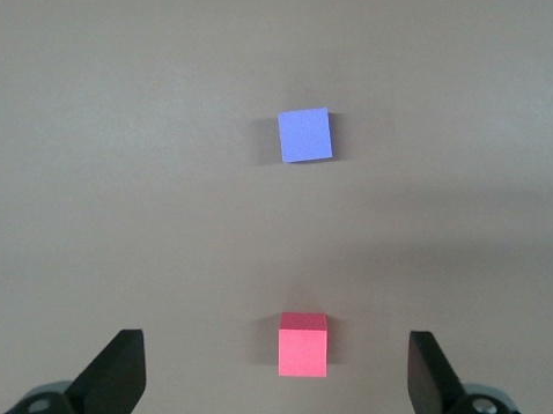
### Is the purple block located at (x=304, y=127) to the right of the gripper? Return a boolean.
true

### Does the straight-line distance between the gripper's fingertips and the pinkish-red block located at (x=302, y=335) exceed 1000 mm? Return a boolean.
false

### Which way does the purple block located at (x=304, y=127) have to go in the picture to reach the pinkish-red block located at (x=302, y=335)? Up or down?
down

